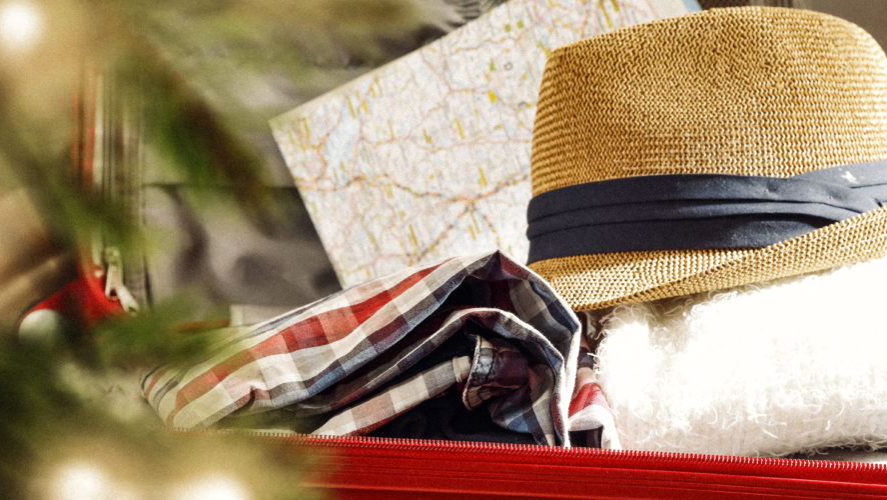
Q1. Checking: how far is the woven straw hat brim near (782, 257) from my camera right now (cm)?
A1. 59.6 cm

